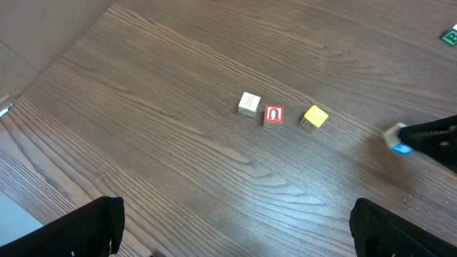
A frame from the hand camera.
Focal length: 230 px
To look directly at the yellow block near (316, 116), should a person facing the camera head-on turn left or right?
Left.
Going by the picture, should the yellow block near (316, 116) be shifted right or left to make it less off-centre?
Left.
